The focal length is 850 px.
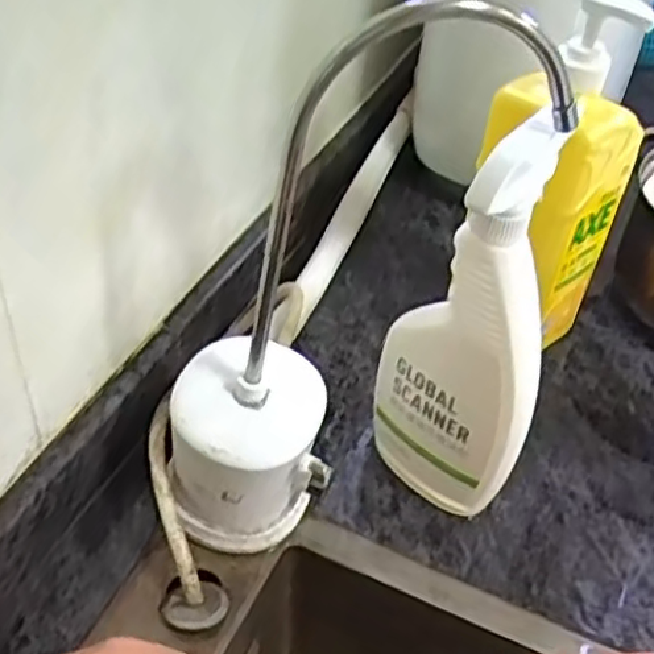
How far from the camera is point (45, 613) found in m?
0.495

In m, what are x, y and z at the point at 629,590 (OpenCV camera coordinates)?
(0.193, 0.168, 0.538)

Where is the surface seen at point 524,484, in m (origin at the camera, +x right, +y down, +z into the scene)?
(0.137, 0.110, 0.589)

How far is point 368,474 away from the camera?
590 millimetres

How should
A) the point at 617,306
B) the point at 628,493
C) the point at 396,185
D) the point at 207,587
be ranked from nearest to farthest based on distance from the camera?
the point at 207,587 < the point at 628,493 < the point at 617,306 < the point at 396,185

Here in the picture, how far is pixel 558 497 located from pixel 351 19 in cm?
43.5

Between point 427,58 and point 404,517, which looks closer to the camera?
point 404,517

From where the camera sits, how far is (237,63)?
61.2 cm

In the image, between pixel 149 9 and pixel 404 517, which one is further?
pixel 404 517

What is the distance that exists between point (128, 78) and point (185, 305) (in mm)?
187

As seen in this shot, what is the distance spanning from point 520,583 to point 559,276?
21.8cm

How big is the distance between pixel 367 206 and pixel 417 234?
0.053 meters

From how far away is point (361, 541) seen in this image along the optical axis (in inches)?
21.65

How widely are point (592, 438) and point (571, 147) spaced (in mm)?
218

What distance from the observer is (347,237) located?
29.89 inches

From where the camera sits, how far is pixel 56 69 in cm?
41.7

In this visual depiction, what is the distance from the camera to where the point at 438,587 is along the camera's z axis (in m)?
0.531

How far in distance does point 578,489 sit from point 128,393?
31.6cm

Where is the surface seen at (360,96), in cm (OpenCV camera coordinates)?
(3.2, -21.8, 81.2)

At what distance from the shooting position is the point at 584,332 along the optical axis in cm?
70.7

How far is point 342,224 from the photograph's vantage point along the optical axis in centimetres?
75.9

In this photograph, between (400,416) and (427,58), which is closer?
(400,416)

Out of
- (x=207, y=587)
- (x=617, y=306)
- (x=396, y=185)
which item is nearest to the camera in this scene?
(x=207, y=587)
